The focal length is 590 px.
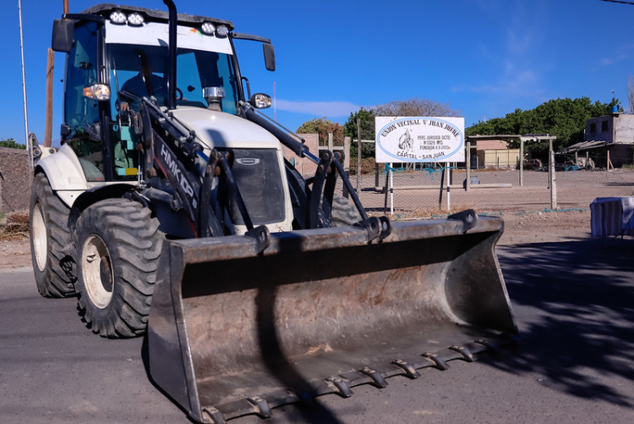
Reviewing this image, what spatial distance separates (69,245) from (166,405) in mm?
2813

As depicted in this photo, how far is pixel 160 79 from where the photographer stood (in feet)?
19.9

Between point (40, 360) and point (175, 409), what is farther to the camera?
point (40, 360)

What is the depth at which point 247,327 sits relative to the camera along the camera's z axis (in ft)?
14.1

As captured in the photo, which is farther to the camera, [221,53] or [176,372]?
[221,53]

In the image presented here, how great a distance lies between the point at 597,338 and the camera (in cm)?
519

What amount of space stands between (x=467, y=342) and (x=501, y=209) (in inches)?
491

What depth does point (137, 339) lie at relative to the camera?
5191mm

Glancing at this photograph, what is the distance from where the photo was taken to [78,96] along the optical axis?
22.0ft

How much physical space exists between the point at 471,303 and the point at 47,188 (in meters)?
4.72

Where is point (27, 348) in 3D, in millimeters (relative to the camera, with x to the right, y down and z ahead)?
(-2512, 1181, 5137)

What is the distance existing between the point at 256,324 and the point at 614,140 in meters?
54.3

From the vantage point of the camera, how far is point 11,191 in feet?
55.5

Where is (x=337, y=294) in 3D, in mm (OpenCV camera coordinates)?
(166, 656, 4738)

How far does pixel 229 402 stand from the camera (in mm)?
3674

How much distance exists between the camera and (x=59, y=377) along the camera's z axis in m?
4.43

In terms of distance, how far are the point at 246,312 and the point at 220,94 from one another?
8.53 ft

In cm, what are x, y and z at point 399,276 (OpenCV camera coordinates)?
(70, 55, 504)

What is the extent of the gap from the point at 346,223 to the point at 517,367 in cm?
226

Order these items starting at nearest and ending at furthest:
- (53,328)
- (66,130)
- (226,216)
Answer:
1. (226,216)
2. (53,328)
3. (66,130)

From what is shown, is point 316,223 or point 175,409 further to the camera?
point 316,223

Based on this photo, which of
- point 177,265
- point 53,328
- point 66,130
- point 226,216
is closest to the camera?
point 177,265

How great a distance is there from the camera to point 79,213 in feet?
19.9
